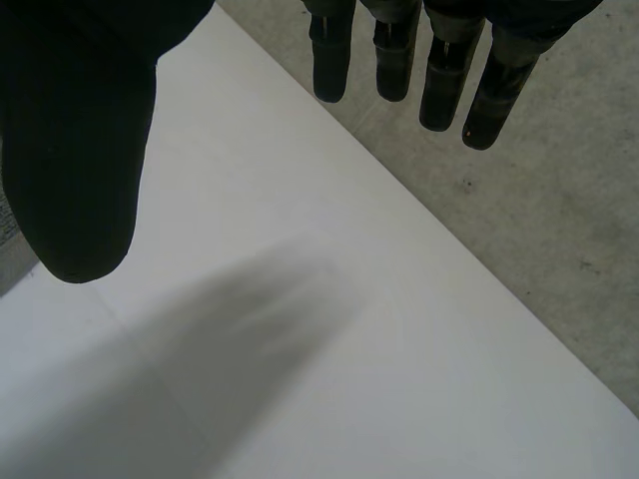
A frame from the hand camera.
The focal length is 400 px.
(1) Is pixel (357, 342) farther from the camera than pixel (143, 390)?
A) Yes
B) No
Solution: A)
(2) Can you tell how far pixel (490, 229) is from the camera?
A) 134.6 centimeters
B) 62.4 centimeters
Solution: B)
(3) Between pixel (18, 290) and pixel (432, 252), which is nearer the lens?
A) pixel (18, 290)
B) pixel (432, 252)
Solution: A)
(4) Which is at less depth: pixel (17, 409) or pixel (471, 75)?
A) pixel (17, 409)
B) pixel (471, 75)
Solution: A)
